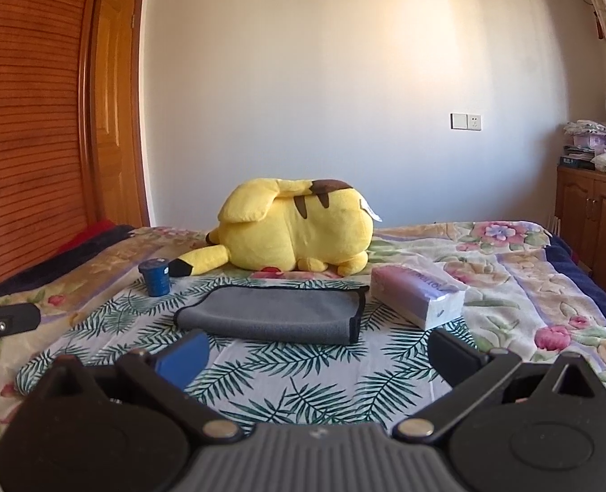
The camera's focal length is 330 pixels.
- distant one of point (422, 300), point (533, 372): point (422, 300)
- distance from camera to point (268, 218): 75 cm
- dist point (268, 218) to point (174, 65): 155 cm
